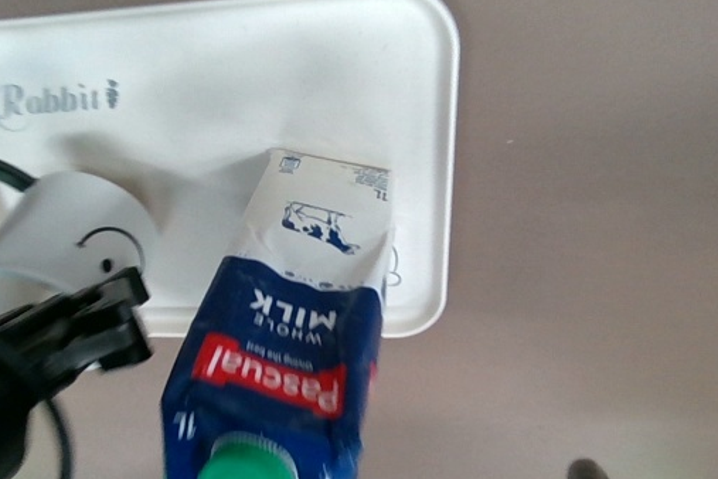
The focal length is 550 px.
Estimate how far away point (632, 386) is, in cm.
40.9
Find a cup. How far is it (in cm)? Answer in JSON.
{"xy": [60, 237], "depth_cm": 28.4}
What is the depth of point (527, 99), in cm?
29.5
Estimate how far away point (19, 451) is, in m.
0.233
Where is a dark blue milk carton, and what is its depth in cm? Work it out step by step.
Pixel: (286, 345)
Edges: (184, 341), (373, 376)
Apparent size = sqrt((373 - 184)^2 + (376 - 341)^2) = 192 px
Real size: about 7.4 cm
Depth = focal length * real size / apparent size = 550 * 7.4 / 192 = 21.2 cm
